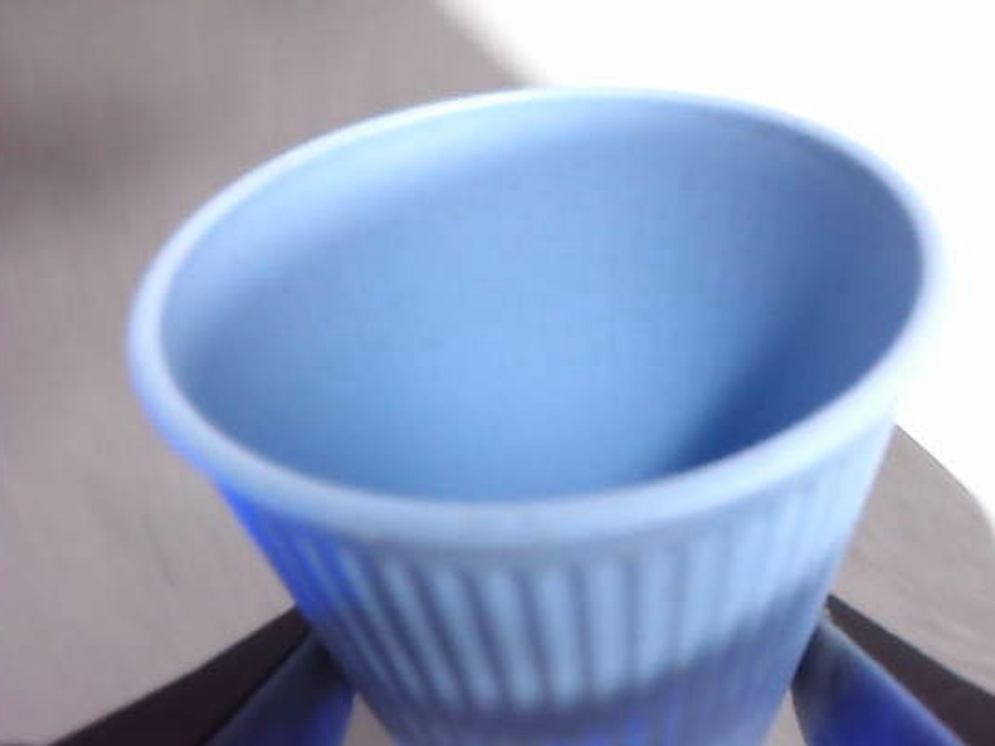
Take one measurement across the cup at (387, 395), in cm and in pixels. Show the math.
Real size ≈ 7.4 cm
Edges: (137, 300), (835, 567)
Apparent size = √((835 − 137)² + (567 − 300)²) = 747 px
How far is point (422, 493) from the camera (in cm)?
13.3
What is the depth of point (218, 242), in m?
0.093
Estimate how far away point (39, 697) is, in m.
0.286
